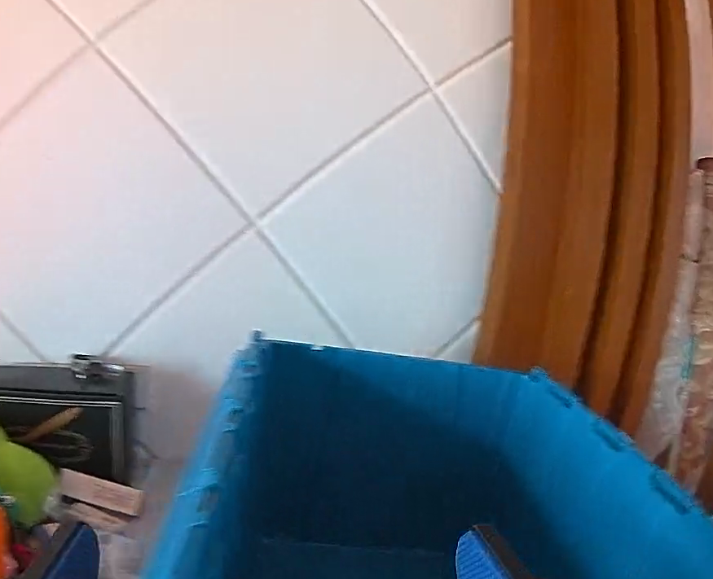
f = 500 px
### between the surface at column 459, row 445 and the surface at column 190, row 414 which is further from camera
surface at column 190, row 414

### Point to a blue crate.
column 584, row 426

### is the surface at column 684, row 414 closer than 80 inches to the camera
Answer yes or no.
Yes

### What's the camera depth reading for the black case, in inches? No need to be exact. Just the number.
24

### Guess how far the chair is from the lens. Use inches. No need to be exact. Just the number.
Not found

